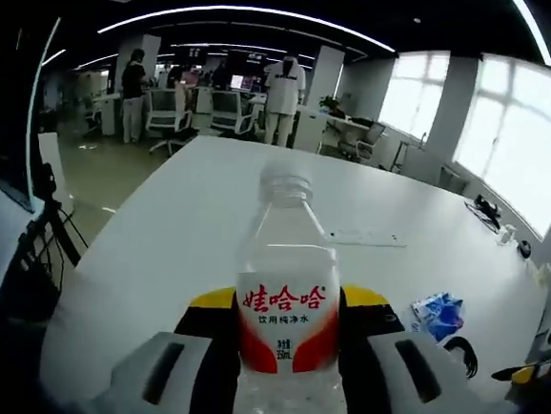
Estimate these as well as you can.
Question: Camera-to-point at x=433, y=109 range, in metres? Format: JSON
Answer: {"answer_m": 2.27}

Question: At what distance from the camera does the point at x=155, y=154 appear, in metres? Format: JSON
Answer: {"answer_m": 2.41}

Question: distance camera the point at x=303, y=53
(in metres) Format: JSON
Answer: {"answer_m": 4.66}

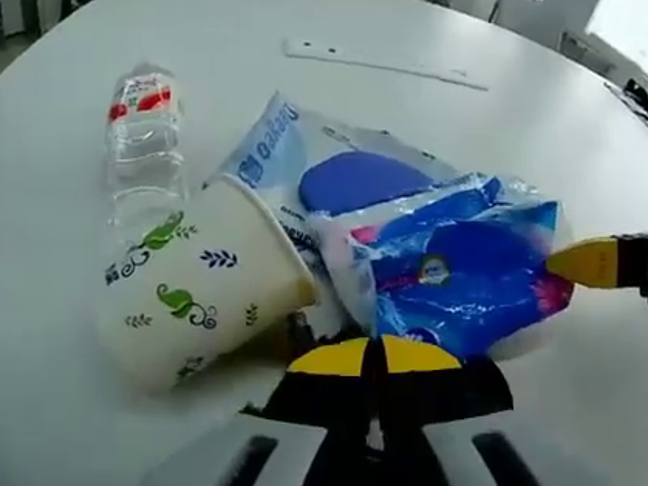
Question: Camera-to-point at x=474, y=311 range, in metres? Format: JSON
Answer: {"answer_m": 0.15}

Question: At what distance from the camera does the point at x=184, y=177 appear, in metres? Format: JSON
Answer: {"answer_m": 0.21}

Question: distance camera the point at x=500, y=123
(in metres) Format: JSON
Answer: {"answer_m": 0.34}

